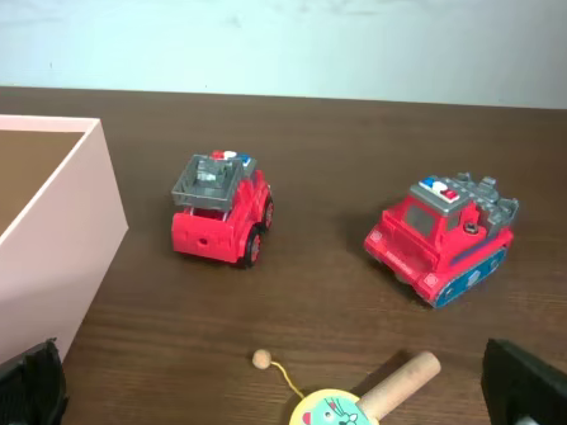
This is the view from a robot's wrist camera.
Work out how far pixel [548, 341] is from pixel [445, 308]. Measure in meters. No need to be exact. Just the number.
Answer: 0.07
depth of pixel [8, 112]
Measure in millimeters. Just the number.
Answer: 518
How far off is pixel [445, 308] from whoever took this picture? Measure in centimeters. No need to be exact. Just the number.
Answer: 30
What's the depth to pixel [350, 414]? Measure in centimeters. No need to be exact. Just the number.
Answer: 22
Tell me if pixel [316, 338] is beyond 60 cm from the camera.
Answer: No
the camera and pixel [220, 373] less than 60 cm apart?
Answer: Yes
